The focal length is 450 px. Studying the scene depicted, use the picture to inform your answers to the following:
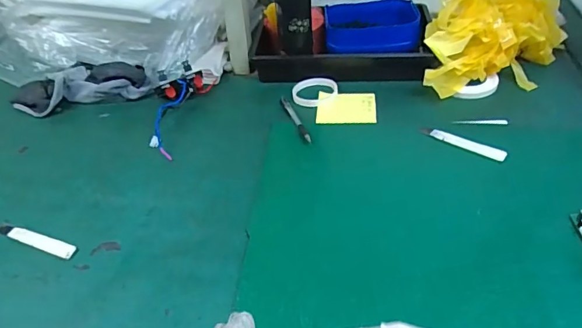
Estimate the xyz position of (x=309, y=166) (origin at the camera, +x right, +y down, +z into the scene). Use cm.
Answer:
(3.0, 0.3, 71.3)

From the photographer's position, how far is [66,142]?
2.668 ft

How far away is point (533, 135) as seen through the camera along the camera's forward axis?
74.3 cm

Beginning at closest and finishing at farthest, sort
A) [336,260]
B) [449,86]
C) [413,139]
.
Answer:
[336,260], [413,139], [449,86]

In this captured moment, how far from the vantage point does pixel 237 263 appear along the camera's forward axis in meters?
0.581

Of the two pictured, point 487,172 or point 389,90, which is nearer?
point 487,172

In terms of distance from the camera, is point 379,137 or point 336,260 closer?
point 336,260

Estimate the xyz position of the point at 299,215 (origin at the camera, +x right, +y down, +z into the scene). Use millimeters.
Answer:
(12, 73, 637)

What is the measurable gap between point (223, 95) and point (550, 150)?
0.590 metres

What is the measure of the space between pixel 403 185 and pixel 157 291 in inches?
14.81

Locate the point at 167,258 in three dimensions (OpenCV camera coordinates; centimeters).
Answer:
(-16.3, 12.5, 59.5)

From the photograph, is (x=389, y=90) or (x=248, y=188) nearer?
(x=248, y=188)

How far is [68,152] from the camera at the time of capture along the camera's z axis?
2.591ft

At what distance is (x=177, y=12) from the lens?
91.5 cm

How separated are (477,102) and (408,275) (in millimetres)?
418

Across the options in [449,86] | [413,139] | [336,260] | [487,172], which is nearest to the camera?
[336,260]

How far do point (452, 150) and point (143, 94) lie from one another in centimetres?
60.0

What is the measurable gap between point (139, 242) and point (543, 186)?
1.922 ft

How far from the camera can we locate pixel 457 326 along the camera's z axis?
0.497 m

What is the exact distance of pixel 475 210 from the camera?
622mm

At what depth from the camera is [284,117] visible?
0.814 meters

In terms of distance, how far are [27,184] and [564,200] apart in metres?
0.820

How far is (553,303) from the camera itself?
0.504 metres
